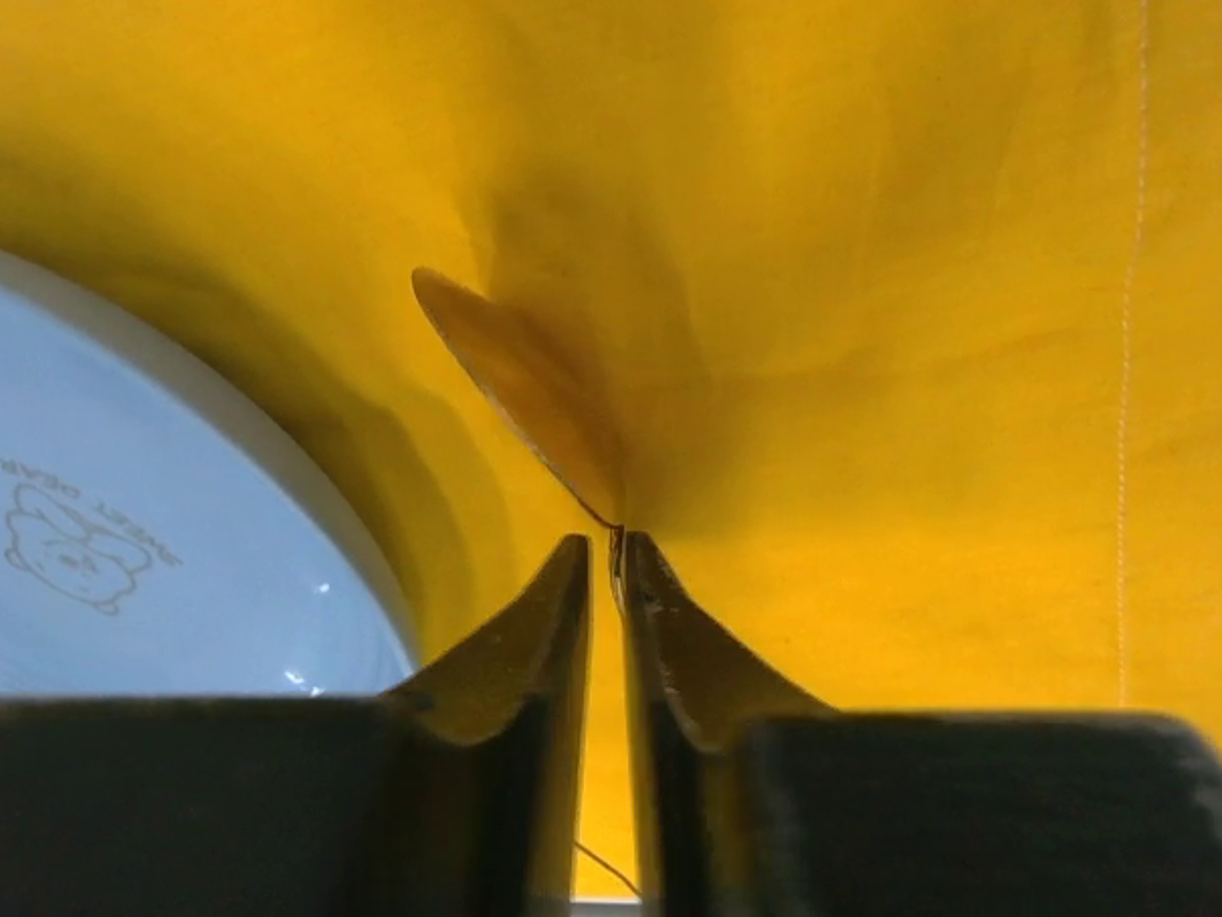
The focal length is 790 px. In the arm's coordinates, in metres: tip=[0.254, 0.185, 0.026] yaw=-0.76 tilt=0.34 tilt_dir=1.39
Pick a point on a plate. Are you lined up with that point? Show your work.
Plate: at (170, 552)
Going straight down, the gripper lands at: (613, 521)
Gap right in the picture ≈ -0.108 m
Gap up in the picture ≈ -0.028 m
Picture right, in the arm's axes = (cos(yaw), sin(yaw)) = (cos(-0.76), sin(-0.76)) = (0.725, -0.689)
Picture up, in the arm's axes = (-sin(yaw), cos(yaw)) = (0.689, 0.725)
Move = gap right * picture right + gap up * picture up = -0.108 * (0.725, -0.689) + (-0.028) * (0.689, 0.725) = (-0.098, 0.054) m
Target = tip + move = (0.254, 0.185) + (-0.098, 0.054) = (0.156, 0.239) m
Distance to move = sqrt((-0.098)^2 + 0.054^2) = 0.112 m
Lined up (within 0.02 m)? 0.112 >= 0.02, so no
